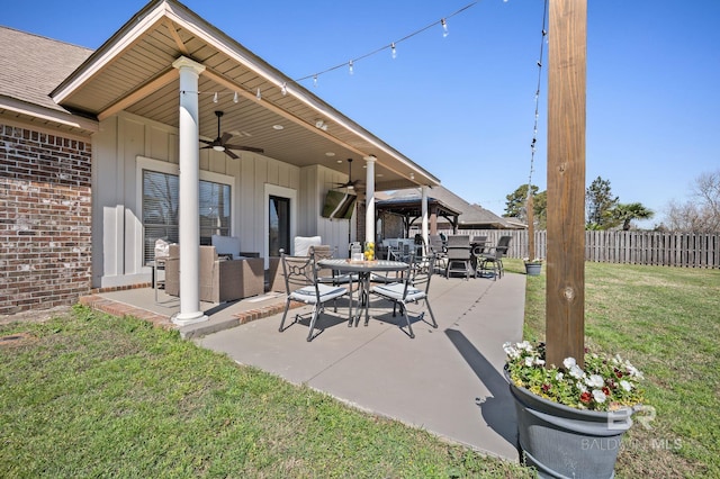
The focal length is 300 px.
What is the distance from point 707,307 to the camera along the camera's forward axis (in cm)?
484

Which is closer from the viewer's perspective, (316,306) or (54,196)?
(316,306)

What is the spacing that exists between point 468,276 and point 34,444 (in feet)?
23.4

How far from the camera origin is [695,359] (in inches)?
109

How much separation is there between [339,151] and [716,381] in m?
6.25

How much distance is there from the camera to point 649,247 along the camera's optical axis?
42.1 feet

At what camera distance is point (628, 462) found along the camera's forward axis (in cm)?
148

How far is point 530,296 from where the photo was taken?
577 cm

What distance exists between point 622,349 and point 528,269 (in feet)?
20.2

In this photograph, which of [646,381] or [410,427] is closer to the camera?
[410,427]

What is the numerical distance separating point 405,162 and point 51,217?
20.7 feet

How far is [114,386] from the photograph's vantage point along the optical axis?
6.93 feet

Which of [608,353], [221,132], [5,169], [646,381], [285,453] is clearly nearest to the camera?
[285,453]

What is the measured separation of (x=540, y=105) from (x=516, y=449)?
4970mm

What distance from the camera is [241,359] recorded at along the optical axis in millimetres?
2574

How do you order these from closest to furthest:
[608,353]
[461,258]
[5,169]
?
[608,353], [5,169], [461,258]

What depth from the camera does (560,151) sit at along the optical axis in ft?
4.99

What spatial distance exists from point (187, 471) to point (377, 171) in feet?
25.9

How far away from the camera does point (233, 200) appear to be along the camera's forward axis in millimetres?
6520

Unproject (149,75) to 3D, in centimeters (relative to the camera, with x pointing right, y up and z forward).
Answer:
(-246, 191, 356)

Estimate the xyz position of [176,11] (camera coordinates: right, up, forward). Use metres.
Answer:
(-1.57, 1.95, 2.61)

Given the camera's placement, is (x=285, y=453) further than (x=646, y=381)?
No

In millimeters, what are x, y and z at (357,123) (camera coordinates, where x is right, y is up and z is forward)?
(-49, 2011, 5266)
